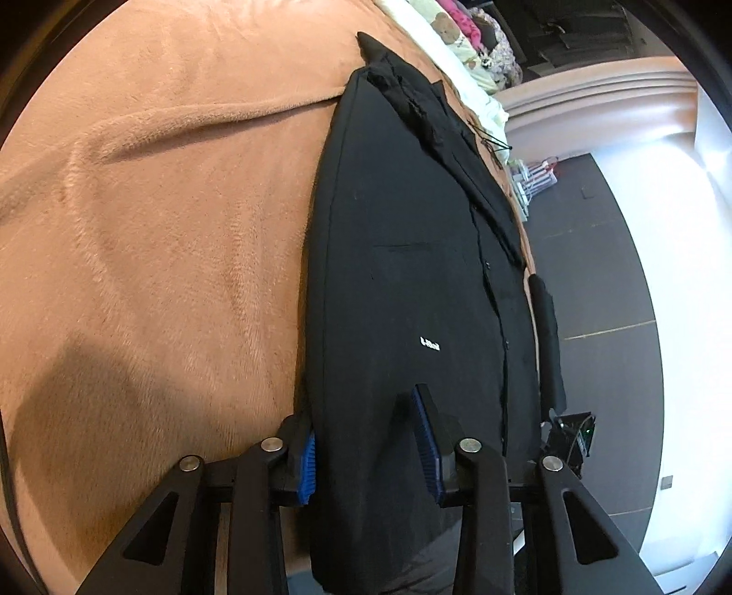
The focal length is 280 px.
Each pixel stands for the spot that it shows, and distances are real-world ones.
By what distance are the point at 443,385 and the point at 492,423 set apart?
10.2 centimetres

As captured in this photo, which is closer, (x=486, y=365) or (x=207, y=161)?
(x=207, y=161)

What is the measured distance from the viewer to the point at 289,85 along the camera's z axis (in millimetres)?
128

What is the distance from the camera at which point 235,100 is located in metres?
0.097

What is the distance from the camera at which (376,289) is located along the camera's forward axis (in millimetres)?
147

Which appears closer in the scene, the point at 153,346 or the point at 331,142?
the point at 153,346

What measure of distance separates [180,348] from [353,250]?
0.314 ft

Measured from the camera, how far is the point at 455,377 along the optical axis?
192 millimetres

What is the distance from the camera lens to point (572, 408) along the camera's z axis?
1.289 metres

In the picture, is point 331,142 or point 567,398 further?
point 567,398

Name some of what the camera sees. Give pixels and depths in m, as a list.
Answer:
- orange-brown bedspread [151, 219]: 0.066 m
- black button-up shirt [403, 256]: 0.178 m

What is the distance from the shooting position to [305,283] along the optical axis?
0.121 m

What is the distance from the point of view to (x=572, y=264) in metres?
1.468

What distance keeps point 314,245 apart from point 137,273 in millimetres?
77

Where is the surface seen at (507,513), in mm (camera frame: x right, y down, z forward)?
(33, 47, 49)

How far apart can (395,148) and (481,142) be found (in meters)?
0.741

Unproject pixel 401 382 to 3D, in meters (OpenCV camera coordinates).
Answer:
(0.018, 0.035, 0.143)

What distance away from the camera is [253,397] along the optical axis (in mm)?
91
